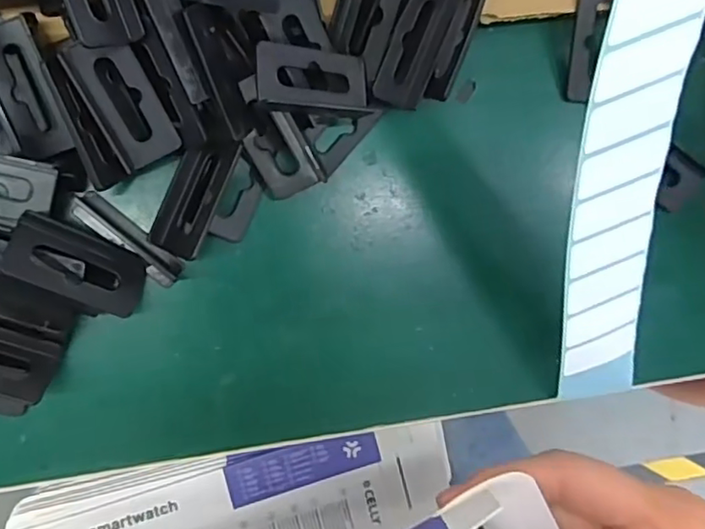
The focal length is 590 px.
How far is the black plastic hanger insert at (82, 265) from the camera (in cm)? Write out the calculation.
Endpoints: (10, 237), (142, 298)
True size: about 5.1 cm
Size in the image = sqrt((142 - 10)^2 + (298 - 237)^2) = 145 px
Depth = focal length * true size / size in the image = 590 * 5.1 / 145 = 20.8 cm
